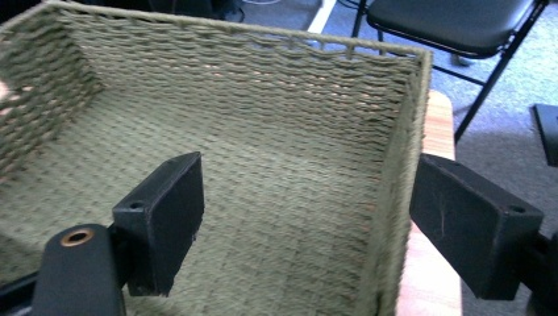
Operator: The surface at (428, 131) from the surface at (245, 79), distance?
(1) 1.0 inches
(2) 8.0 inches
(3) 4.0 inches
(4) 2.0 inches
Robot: 2
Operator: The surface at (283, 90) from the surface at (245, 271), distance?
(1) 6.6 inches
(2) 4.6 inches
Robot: 1
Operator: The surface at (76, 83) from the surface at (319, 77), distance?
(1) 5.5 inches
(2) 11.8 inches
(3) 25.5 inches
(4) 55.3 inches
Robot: 2
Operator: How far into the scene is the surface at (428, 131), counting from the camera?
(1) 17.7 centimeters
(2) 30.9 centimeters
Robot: 2
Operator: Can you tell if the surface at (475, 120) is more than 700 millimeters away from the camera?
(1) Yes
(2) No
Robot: 1
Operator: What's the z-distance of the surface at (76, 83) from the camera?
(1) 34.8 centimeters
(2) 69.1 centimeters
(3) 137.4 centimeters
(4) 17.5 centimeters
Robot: 1
